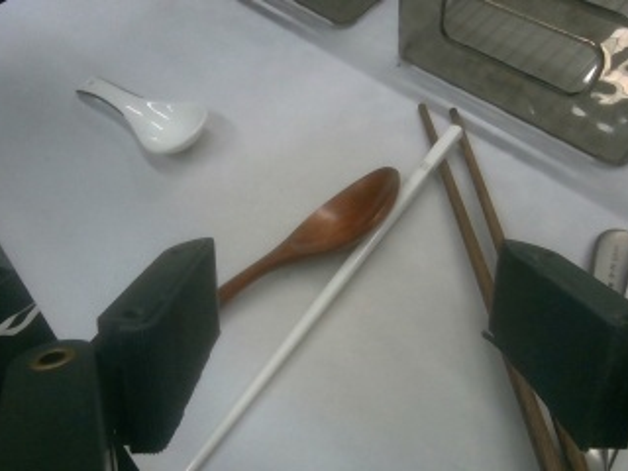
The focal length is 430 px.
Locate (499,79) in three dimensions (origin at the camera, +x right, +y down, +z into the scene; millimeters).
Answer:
(101, -85, 231)

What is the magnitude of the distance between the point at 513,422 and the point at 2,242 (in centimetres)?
29.6

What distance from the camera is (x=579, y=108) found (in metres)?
0.21

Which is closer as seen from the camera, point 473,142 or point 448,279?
point 448,279

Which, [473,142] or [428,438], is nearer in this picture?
[428,438]

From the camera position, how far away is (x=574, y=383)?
2.83 inches

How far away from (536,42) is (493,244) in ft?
0.32

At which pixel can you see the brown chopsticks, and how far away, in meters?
[468,232], 0.208 meters

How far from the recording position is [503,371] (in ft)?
0.61

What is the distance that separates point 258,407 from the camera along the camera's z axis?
19.5 cm

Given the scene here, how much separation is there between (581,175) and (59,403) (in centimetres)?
24.7

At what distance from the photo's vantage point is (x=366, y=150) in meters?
0.25

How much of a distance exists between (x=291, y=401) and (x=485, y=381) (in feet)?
0.28

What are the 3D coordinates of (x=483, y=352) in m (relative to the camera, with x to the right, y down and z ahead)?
(0.076, 0.052, 0.190)

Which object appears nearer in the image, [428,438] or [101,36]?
[428,438]

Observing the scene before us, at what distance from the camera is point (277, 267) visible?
214mm

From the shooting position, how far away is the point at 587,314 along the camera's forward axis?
0.07 metres

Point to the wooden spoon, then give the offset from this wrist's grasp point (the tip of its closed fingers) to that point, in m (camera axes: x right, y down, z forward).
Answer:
(322,232), offset (-0.005, -0.008, 0.098)

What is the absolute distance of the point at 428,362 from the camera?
19.2cm
